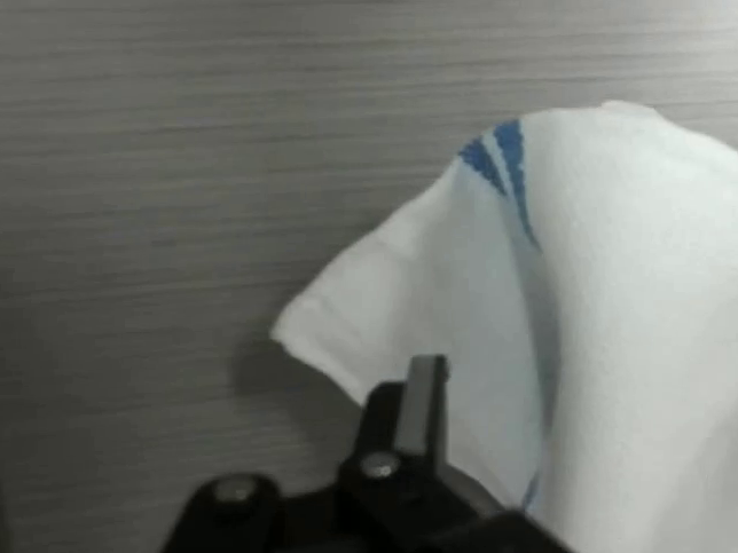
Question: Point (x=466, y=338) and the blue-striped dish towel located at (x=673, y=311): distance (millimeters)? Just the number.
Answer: 61

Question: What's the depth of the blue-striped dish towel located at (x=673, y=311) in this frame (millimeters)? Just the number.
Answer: 188

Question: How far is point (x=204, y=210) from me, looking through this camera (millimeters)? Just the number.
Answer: 235

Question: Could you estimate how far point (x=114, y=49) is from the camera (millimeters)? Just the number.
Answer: 234

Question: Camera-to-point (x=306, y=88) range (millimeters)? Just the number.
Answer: 236

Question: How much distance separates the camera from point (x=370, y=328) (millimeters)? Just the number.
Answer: 221

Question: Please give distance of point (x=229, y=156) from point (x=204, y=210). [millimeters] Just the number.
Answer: 16

